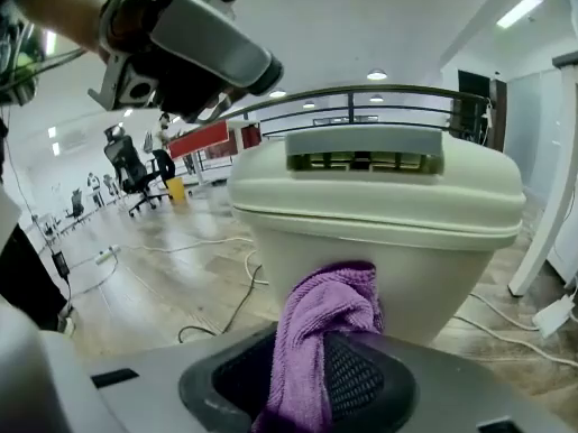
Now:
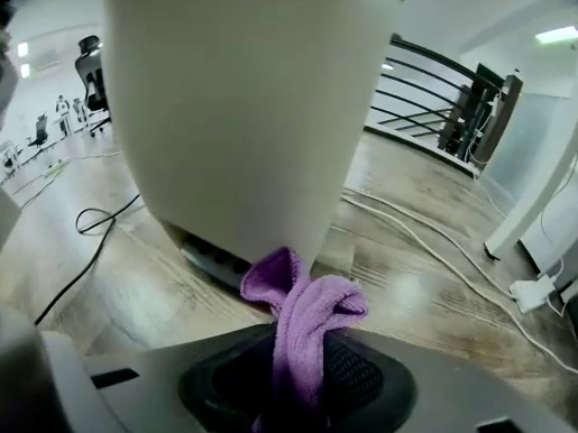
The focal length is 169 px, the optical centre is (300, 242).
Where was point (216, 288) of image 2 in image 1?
hidden
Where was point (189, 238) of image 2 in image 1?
hidden
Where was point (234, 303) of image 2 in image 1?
hidden
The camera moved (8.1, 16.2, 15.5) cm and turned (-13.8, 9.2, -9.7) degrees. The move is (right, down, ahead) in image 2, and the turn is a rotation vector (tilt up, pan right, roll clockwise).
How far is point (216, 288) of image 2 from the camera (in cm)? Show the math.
In image 1: hidden, so can't triangulate
Estimated depth ~ 19.3 cm
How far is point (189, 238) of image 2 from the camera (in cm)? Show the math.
In image 1: hidden, so can't triangulate
Estimated depth ~ 19.2 cm
